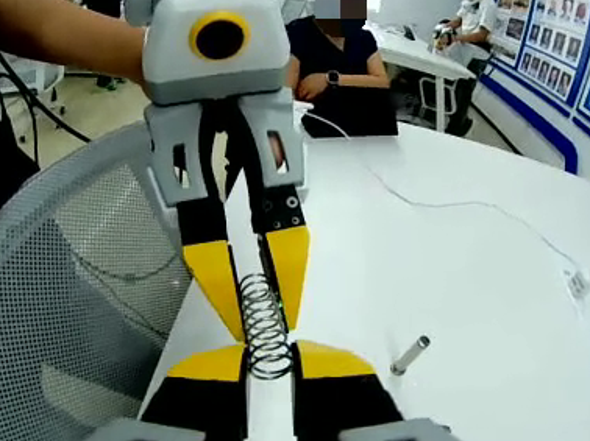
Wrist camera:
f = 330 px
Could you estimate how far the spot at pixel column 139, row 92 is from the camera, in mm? ~2582 mm
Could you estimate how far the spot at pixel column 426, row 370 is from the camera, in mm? ~293 mm
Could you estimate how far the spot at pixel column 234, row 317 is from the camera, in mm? ~141 mm
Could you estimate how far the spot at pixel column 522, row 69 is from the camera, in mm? ~2637 mm
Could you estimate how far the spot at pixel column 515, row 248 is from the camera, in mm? ~463 mm
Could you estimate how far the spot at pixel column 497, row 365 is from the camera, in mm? ~298 mm
